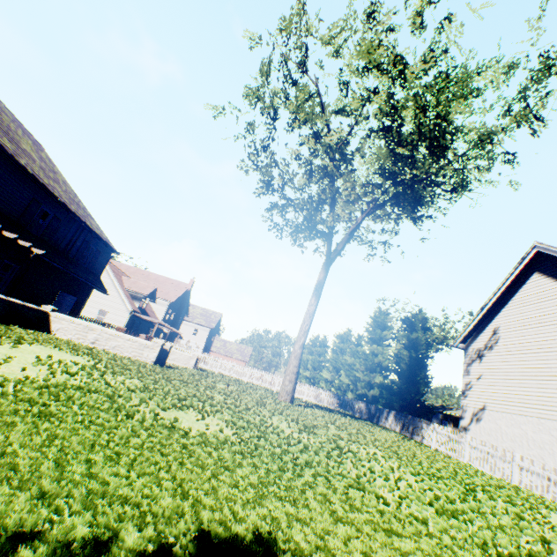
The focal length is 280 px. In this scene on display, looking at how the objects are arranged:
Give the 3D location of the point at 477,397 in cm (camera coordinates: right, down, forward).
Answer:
(1039, 626, 1473)

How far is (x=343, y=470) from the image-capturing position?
16.5 ft

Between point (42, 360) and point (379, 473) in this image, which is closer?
point (379, 473)

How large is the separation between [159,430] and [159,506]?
5.91ft

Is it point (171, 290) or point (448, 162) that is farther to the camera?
point (171, 290)

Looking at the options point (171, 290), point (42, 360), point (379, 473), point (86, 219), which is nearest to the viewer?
point (379, 473)

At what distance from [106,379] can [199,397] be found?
227 centimetres

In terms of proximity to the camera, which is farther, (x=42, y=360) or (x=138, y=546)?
(x=42, y=360)

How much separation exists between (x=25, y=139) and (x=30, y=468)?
22130mm

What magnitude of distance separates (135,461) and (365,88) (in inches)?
703

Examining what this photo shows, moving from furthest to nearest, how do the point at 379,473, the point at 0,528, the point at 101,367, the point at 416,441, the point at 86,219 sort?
1. the point at 86,219
2. the point at 416,441
3. the point at 101,367
4. the point at 379,473
5. the point at 0,528

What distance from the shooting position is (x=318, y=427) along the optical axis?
8.40 metres

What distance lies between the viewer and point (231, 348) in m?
78.9

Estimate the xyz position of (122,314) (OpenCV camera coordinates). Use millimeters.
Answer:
(-16490, 3812, 29873)

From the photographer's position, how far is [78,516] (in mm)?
2353

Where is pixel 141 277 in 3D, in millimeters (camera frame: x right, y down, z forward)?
(-21615, -165, 44467)

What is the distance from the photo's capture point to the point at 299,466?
466 centimetres

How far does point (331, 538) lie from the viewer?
3030mm

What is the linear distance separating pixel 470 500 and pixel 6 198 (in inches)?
827

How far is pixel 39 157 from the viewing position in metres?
17.8

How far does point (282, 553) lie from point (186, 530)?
35.9 inches

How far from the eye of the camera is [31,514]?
2.23 m

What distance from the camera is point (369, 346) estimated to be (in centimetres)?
3568
